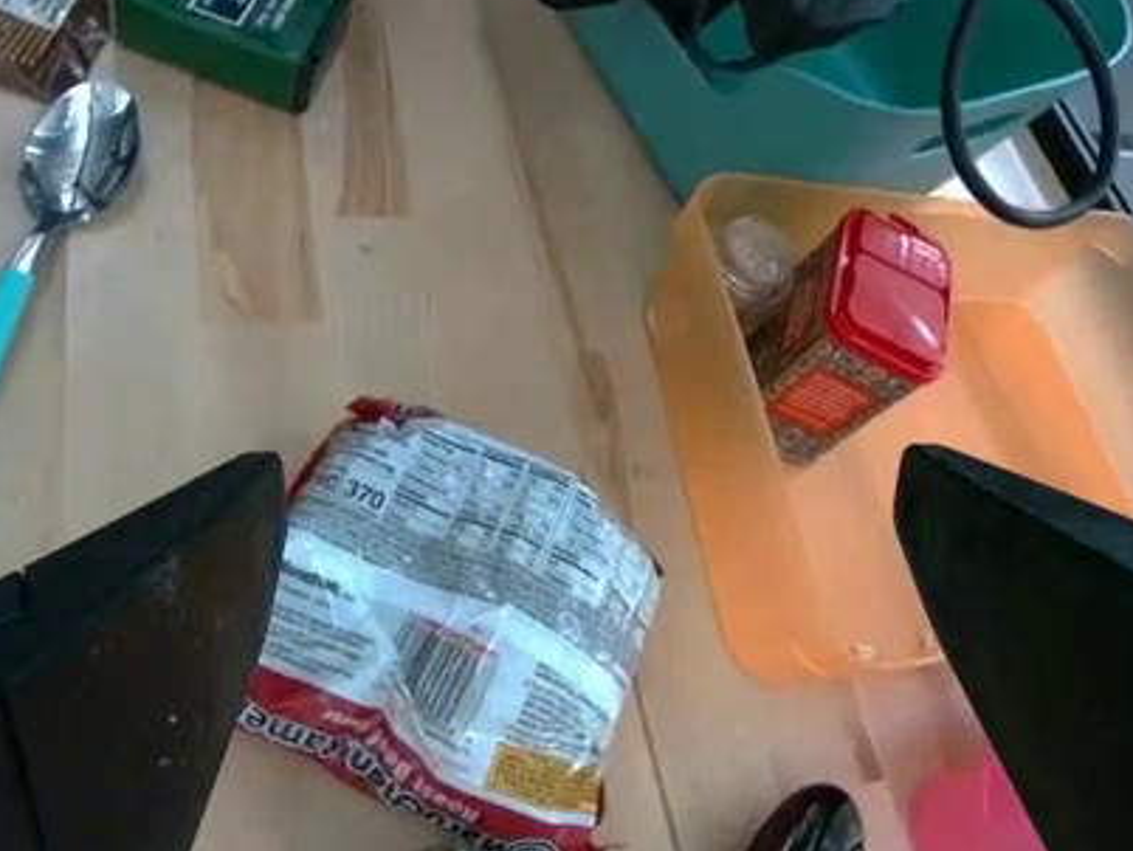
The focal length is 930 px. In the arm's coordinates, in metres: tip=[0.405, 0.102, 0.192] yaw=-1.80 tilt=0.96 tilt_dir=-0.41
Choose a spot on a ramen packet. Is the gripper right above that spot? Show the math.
Ramen packet: at (432, 632)
Going straight down, the gripper lands at: (403, 745)
Gap right in the image: about 0.005 m
Gap up in the image: about 0.029 m
Image right, in the arm's axes = (cos(yaw), sin(yaw)) = (cos(-1.80), sin(-1.80)) = (-0.227, -0.974)
Image up, in the arm's axes = (-sin(yaw), cos(yaw)) = (0.974, -0.227)
Move = gap right * image right + gap up * image up = 0.005 * (-0.227, -0.974) + 0.029 * (0.974, -0.227) = (0.027, -0.011) m
Goal = tip + move = (0.405, 0.102) + (0.027, -0.011) = (0.432, 0.091) m
Length of the move = sqrt(0.027^2 + (-0.011)^2) = 0.029 m
Lined up (within 0.02 m)? 0.029 >= 0.02, so no
